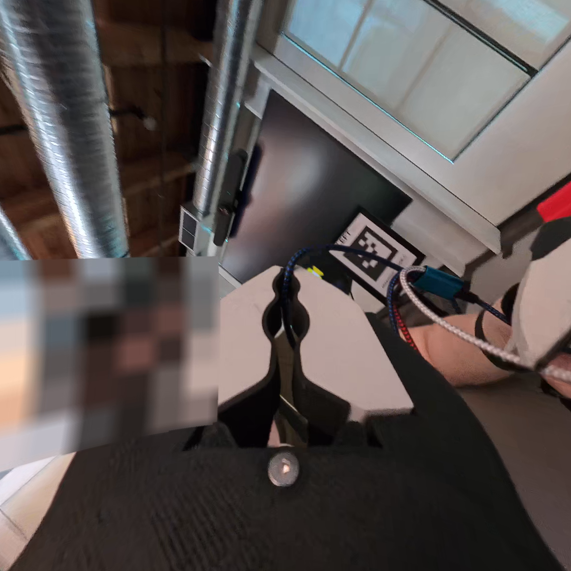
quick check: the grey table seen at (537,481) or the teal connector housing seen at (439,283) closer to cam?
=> teal connector housing
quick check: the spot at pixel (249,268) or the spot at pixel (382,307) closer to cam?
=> spot at pixel (249,268)
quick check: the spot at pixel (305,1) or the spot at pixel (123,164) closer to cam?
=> spot at pixel (305,1)
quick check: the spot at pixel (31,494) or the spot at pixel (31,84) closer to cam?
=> spot at pixel (31,84)
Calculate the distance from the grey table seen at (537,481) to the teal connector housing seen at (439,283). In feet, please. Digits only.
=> 0.9
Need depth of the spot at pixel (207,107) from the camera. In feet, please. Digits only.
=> 8.4
